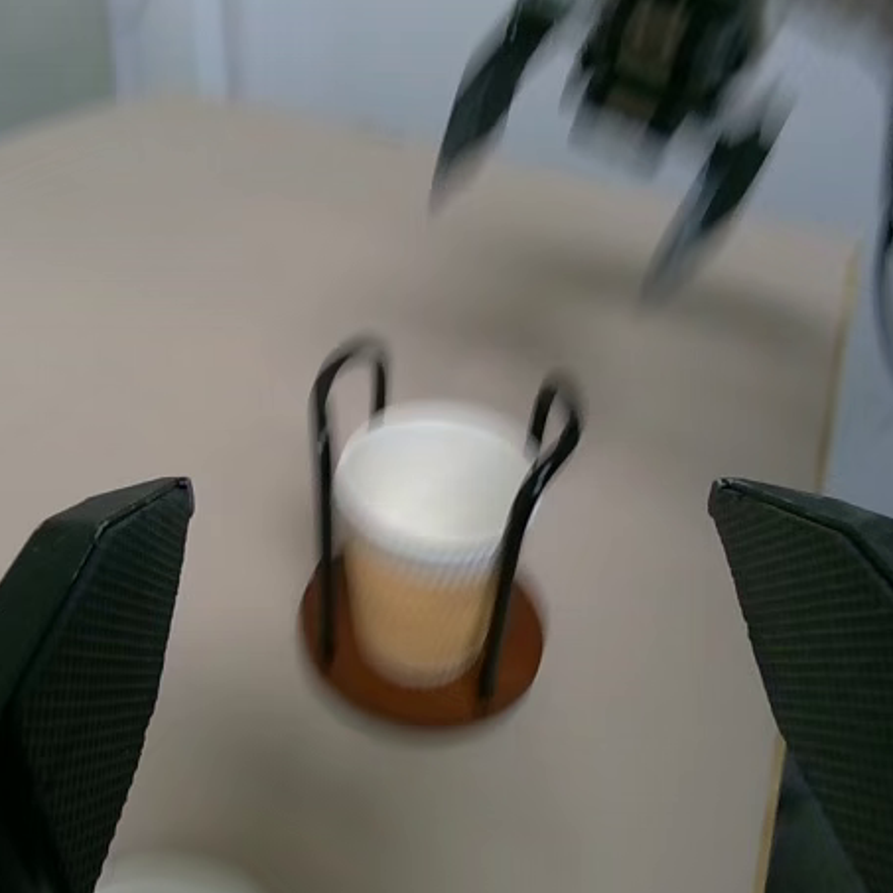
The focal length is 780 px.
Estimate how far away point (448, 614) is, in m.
0.276
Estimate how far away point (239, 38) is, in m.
0.976
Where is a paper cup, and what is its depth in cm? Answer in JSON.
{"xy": [401, 545], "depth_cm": 25.7}
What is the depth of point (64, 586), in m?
0.068
